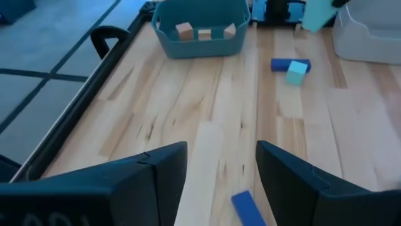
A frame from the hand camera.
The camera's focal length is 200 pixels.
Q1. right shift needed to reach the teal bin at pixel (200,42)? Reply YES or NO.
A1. NO.

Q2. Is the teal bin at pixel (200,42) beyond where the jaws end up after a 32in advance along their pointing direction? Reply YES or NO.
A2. NO.

